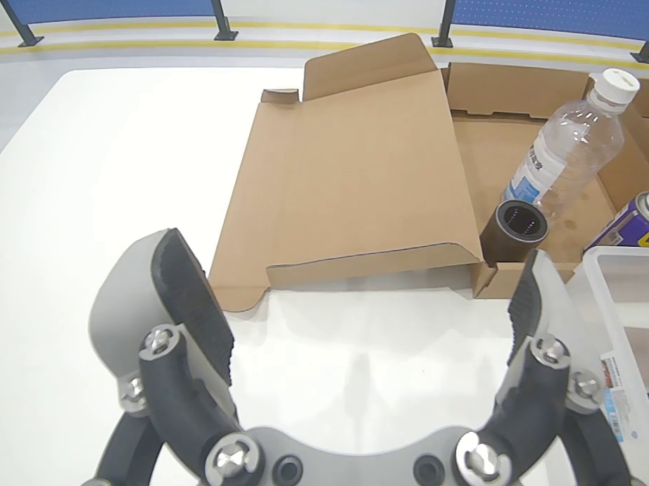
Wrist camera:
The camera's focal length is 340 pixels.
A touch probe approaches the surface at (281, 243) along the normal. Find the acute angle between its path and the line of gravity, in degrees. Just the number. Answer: 15
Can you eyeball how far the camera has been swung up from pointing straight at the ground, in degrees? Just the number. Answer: 32
